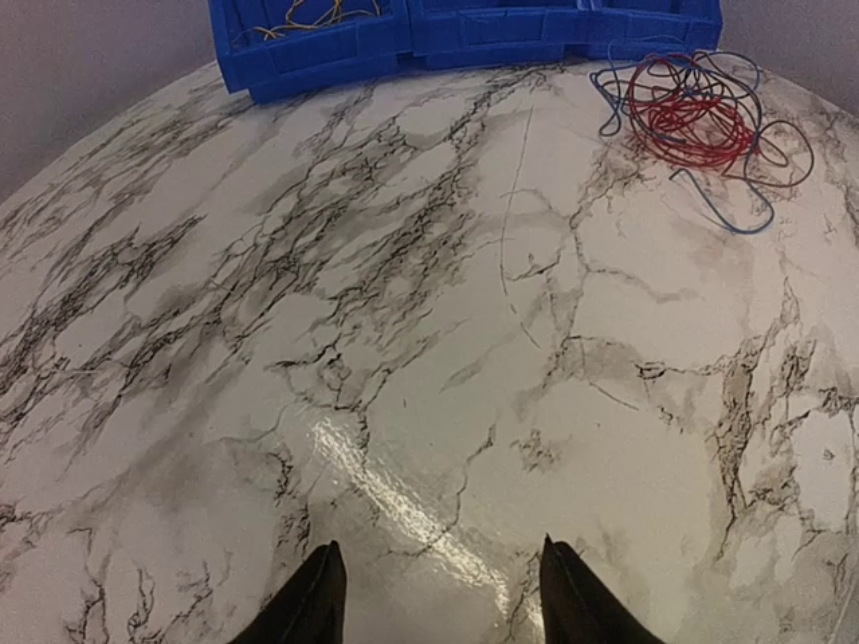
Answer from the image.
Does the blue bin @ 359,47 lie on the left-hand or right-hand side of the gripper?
left
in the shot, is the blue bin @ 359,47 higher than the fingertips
yes
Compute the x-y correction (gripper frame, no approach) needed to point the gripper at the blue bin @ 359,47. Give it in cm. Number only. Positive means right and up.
(-6, 16)
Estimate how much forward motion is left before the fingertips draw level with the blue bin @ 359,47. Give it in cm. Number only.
30
